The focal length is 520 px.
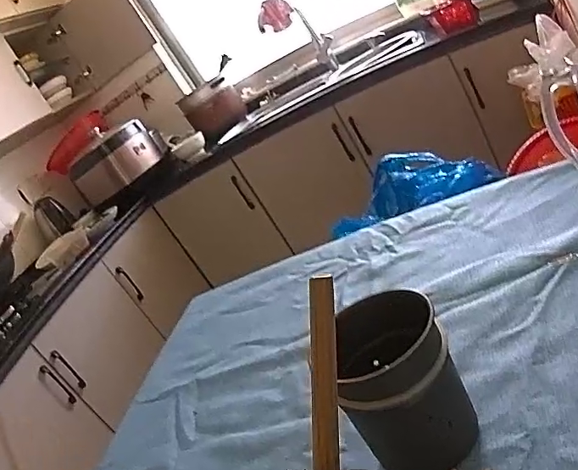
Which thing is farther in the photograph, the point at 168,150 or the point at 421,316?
the point at 168,150

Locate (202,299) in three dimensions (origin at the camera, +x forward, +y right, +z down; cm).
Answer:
(78.0, -13.2, 9.5)

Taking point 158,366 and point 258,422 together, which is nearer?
point 258,422

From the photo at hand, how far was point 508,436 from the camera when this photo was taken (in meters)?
0.294

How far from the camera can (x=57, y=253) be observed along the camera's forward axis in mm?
1572

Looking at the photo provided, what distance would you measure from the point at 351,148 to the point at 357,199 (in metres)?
0.171

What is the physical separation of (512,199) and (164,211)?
1417 millimetres

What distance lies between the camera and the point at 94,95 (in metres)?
2.196

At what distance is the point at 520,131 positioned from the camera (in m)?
1.402

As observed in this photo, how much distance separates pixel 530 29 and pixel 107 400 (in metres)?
1.536

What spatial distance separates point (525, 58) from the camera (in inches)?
51.44

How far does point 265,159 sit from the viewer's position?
163.3 centimetres

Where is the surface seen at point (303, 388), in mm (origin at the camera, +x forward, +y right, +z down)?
(454, 13, 137)

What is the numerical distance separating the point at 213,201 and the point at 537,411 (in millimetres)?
1515

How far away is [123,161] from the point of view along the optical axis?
1733 millimetres

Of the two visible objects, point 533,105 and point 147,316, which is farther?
point 147,316

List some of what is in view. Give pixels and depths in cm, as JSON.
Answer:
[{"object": "dark cup", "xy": [404, 383], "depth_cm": 26.7}]

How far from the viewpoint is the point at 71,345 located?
125.6 cm
